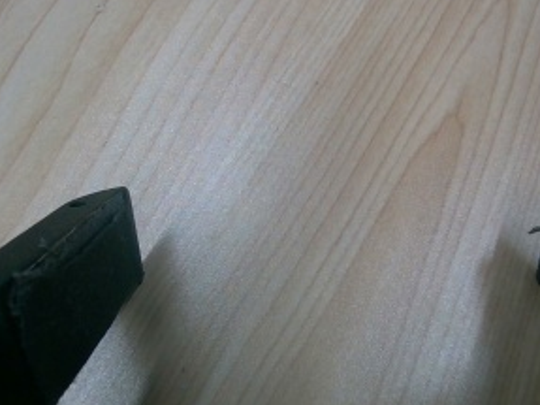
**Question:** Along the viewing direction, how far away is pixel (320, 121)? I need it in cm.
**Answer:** about 11.1 centimeters

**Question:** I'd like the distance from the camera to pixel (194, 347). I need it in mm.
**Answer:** about 91 millimeters

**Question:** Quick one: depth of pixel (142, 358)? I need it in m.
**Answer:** about 0.091 meters

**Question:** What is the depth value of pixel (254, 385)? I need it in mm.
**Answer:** about 86 millimeters

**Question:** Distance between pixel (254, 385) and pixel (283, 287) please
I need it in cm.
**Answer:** about 2.2 centimeters

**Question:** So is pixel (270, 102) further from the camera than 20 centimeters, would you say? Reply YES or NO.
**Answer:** NO

